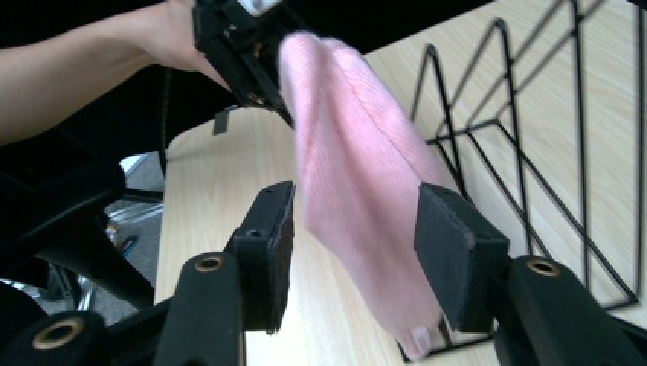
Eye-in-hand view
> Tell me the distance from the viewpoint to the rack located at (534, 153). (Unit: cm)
30.5 cm
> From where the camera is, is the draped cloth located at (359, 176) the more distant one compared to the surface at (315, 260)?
no
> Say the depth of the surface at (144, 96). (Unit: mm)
1073 mm
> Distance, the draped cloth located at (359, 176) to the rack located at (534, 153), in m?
0.242 m
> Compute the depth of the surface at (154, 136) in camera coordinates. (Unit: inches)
48.0 in
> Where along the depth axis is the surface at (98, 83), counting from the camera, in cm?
33.8 cm
